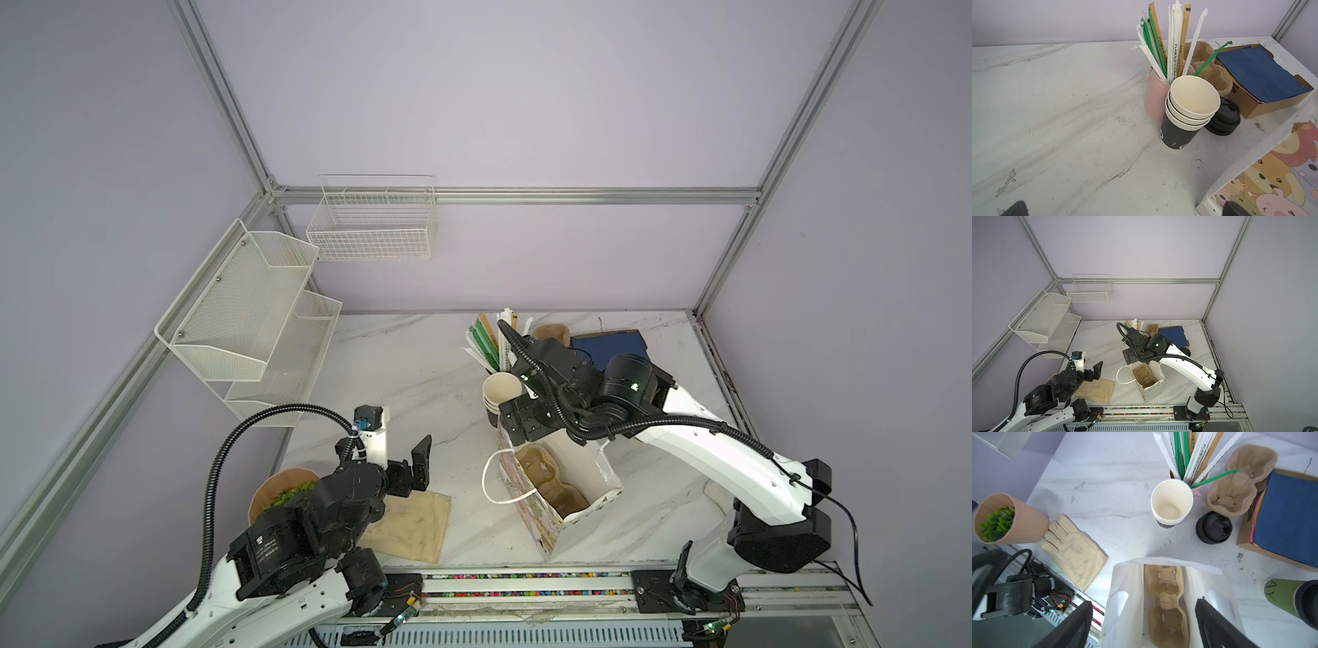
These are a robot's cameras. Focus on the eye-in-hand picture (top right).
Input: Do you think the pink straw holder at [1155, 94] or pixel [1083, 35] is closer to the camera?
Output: From the camera's viewpoint, the closer of the pink straw holder at [1155, 94] and pixel [1083, 35] is the pink straw holder at [1155, 94].
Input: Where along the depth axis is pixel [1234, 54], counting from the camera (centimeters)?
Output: The z-distance from the camera to pixel [1234, 54] is 62 cm.
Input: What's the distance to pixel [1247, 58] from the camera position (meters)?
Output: Along the camera's viewing axis, pixel [1247, 58] is 0.61 m out.
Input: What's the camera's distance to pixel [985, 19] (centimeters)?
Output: From where the picture was taken, pixel [985, 19] is about 52 cm away.
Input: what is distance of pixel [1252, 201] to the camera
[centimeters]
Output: Pixel [1252, 201] lies at roughly 25 cm from the camera.
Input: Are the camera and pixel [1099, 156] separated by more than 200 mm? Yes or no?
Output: yes
